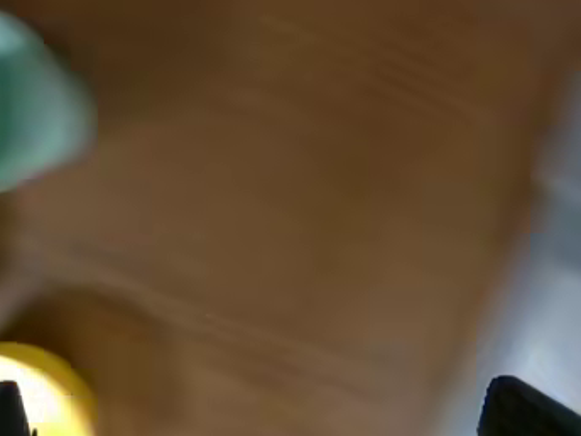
Input: Tell me the distance from the viewpoint to the point at x=576, y=75. Use a full sentence.
Output: The camera sees the point at x=576, y=75 at a depth of 312 millimetres.
Input: What's the depth of the point at x=509, y=12 in this frame? Tell me briefly.
Output: The depth of the point at x=509, y=12 is 307 millimetres.
Input: Estimate how far from the lens the point at x=455, y=181 is. Use a full sentence.
Output: The camera is separated from the point at x=455, y=181 by 318 millimetres.
Input: Estimate how far from the lens the point at x=56, y=158 is. Use a full sentence.
Output: The camera's distance to the point at x=56, y=158 comes out to 310 millimetres.
Input: Please tell me the depth of the point at x=58, y=245 as seen from the camera. Use a full sentence.
Output: From the lens, the point at x=58, y=245 is about 317 millimetres away.
